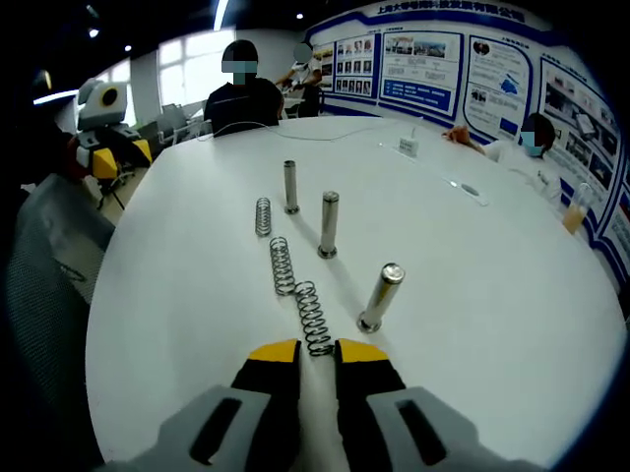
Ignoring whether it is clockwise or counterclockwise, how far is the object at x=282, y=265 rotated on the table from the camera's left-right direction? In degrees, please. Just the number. 76
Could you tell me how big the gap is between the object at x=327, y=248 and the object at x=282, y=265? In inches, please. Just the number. 0.9
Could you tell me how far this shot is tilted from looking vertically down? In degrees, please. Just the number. 49
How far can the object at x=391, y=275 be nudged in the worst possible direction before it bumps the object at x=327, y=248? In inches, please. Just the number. 2.4
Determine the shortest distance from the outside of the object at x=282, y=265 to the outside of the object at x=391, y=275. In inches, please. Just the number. 2.0
